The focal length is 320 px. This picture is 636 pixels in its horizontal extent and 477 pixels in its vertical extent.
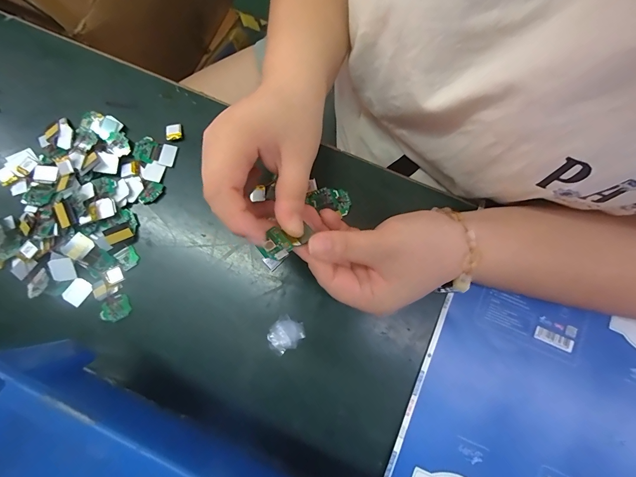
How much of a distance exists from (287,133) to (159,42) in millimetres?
401

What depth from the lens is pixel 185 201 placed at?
30.5 centimetres

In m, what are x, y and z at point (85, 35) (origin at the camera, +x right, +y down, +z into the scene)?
(-0.278, -0.243, 0.381)

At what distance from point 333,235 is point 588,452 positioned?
0.952 ft

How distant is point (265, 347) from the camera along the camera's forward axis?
0.913 ft

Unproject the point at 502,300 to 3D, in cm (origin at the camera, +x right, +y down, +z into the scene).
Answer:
(16.8, 5.7, 29.0)

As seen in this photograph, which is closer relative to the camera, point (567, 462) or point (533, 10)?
point (533, 10)

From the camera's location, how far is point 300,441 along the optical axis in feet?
0.869

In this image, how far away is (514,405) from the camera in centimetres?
27.6

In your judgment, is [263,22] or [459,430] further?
[263,22]

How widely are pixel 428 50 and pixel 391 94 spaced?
5.4 centimetres

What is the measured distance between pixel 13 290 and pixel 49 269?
1.52 inches

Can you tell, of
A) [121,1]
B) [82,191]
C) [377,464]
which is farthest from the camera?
[121,1]

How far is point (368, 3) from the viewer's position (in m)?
0.227

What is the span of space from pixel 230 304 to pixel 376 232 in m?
0.149

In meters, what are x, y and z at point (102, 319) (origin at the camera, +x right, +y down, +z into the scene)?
(-0.190, 0.072, 0.281)

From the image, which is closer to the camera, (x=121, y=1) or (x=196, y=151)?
(x=196, y=151)

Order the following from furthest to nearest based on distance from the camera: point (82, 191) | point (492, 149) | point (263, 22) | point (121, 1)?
point (263, 22), point (121, 1), point (82, 191), point (492, 149)

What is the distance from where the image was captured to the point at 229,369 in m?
0.272

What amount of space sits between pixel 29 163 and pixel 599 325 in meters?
0.546

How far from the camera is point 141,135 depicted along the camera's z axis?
311 millimetres

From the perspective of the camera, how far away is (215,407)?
0.873 feet

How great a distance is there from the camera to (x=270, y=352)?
0.278m
